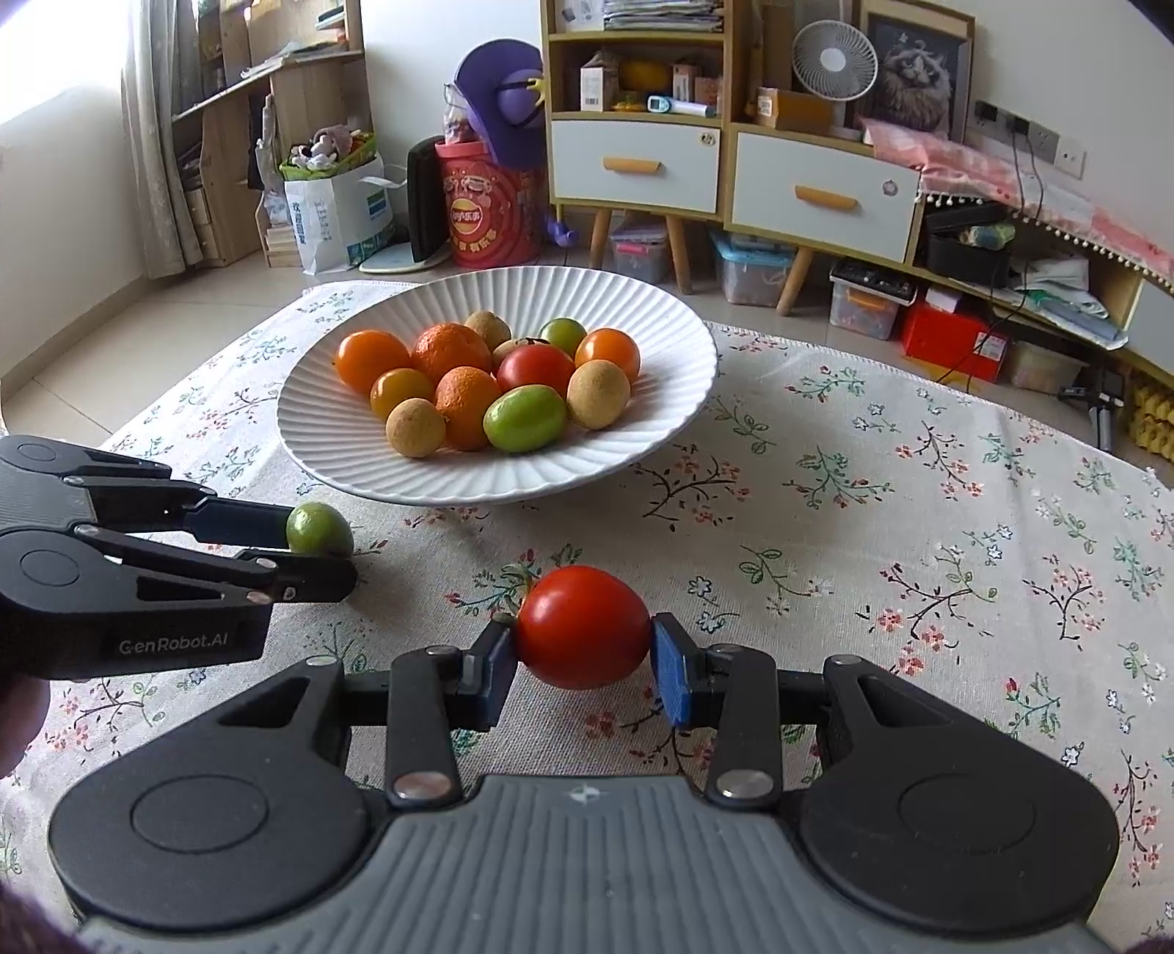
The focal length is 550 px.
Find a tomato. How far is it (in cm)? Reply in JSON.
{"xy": [582, 627], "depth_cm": 12.8}
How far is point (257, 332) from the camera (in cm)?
38.4
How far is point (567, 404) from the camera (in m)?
0.22
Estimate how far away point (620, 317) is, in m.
0.29
